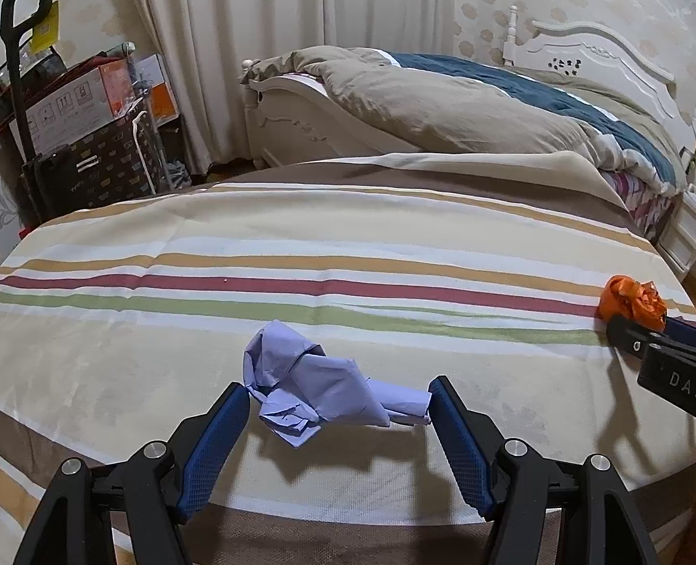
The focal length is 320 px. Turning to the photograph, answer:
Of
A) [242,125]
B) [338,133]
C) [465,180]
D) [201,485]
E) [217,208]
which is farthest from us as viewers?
[242,125]

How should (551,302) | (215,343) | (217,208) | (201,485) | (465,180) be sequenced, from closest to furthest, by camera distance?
1. (201,485)
2. (215,343)
3. (551,302)
4. (217,208)
5. (465,180)

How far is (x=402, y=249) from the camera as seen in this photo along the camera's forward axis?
8.06 inches

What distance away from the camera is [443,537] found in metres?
0.087

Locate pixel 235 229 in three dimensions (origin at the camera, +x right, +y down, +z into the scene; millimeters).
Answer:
(-81, -39, 220)

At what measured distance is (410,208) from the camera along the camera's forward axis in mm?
238

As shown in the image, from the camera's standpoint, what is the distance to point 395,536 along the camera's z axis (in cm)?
8.9

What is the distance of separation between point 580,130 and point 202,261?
0.536 meters

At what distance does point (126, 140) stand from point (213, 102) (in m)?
0.966

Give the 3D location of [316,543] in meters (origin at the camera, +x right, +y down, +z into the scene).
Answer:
(-0.011, 0.095, 0.087)

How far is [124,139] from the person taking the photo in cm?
66.0

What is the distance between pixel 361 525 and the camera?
0.303 feet

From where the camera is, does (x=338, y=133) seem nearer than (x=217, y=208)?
No

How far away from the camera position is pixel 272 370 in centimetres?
10.9

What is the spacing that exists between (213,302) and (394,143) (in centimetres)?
41.0

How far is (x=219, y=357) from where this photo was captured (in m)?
0.146

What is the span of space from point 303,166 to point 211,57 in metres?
1.598

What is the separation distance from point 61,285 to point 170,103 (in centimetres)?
143.3

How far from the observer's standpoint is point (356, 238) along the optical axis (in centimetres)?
21.1

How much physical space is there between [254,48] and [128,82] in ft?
2.510

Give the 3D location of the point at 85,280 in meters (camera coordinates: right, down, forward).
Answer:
(-0.203, -0.006, 0.185)

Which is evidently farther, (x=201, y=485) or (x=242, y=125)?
(x=242, y=125)

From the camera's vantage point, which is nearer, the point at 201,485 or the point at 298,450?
the point at 201,485
